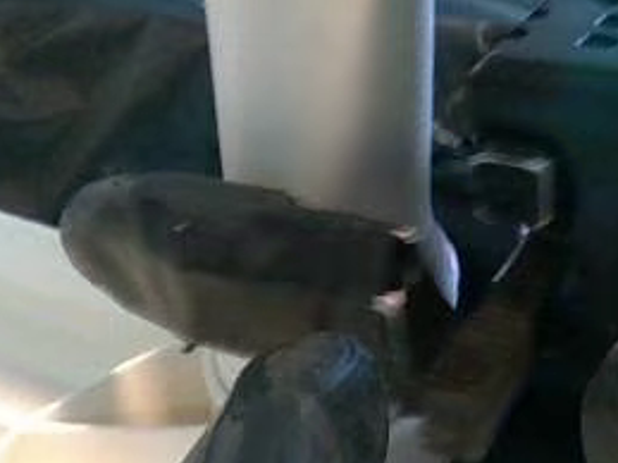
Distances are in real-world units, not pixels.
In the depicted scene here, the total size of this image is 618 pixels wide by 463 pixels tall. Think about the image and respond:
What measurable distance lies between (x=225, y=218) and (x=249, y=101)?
0.02 m

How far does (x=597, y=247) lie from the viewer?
0.419 ft

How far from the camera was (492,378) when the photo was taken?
0.424 ft

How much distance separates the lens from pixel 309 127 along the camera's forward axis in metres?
0.14

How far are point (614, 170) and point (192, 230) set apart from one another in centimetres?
5.9

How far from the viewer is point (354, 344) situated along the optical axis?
93 millimetres

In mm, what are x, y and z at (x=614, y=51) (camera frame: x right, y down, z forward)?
(41, -24, 126)

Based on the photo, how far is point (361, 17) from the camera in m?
0.13

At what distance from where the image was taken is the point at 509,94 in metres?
0.13

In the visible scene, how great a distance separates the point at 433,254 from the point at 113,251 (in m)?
0.05

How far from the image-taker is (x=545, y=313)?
13.6 cm

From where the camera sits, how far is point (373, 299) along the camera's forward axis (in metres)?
0.13

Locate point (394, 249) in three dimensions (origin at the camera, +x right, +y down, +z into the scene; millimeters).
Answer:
(12, 3, 126)

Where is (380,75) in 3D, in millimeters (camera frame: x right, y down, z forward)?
(10, -21, 133)

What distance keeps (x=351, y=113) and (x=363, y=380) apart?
5.5 cm

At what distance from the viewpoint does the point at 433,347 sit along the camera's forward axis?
133 mm

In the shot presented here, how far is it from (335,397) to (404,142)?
6.3cm
